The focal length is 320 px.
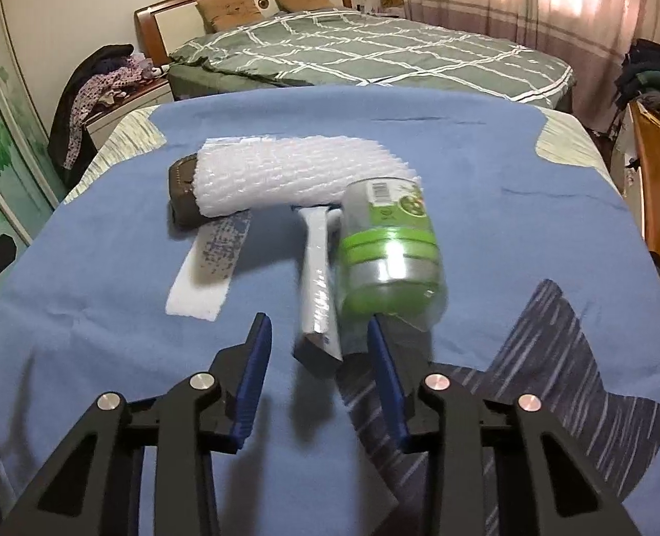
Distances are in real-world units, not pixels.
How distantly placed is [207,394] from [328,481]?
8.2 centimetres

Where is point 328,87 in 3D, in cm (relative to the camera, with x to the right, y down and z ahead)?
(0.0, -19.9, 30.9)

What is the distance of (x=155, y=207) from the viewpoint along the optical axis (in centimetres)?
24.0

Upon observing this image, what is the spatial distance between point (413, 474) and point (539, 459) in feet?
0.269

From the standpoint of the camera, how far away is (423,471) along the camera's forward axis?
113 millimetres

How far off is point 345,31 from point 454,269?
2.019m

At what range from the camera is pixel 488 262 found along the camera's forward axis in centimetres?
17.8

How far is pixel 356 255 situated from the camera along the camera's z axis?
0.438 feet

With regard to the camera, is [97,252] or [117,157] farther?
[117,157]

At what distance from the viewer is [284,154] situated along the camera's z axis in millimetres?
196

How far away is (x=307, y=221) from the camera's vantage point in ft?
0.523

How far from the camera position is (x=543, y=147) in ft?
0.797

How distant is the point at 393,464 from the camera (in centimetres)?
11.7

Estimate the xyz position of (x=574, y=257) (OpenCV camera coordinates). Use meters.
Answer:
(0.172, -0.004, 0.173)

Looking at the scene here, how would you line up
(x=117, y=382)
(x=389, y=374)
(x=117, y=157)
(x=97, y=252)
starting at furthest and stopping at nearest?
(x=117, y=157) > (x=97, y=252) > (x=117, y=382) > (x=389, y=374)

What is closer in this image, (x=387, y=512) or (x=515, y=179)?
(x=387, y=512)

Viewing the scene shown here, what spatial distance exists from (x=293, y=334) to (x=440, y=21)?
336.8cm

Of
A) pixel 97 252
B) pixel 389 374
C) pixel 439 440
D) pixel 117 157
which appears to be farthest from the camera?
pixel 117 157

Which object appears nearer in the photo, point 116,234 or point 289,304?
point 289,304

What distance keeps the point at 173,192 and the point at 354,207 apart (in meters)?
0.139

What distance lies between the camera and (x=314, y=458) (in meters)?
0.122

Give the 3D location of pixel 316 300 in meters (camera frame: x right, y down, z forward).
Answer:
(-0.005, 0.012, 0.118)

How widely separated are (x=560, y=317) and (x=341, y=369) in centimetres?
13.2
